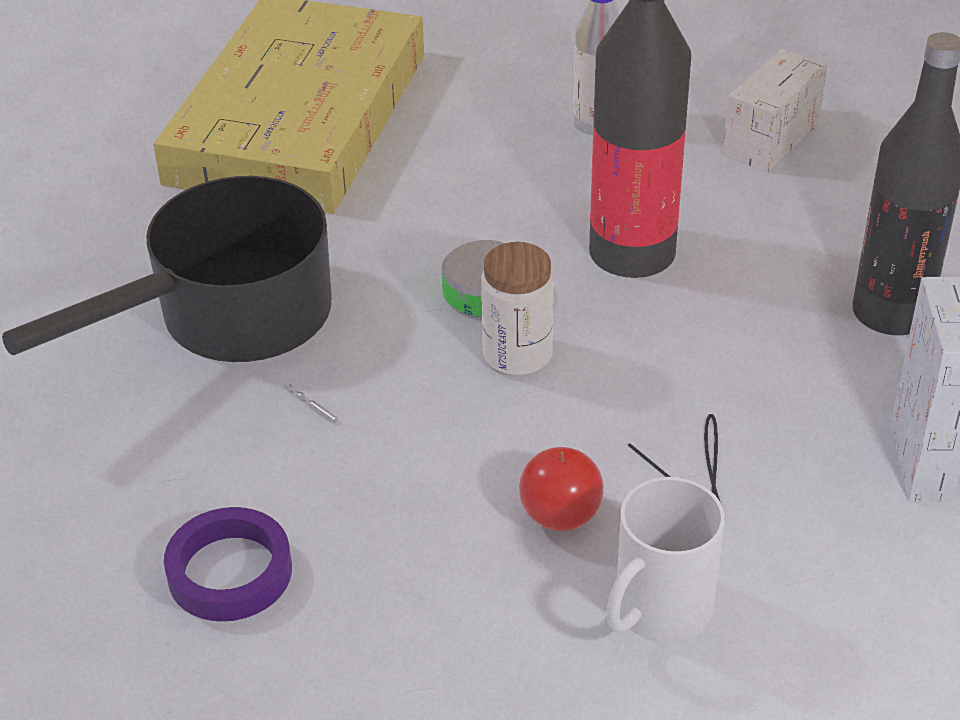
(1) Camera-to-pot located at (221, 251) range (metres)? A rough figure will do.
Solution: 1.7
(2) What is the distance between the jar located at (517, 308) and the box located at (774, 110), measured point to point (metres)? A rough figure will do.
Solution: 0.4
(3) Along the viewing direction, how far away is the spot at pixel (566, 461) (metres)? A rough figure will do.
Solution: 1.4
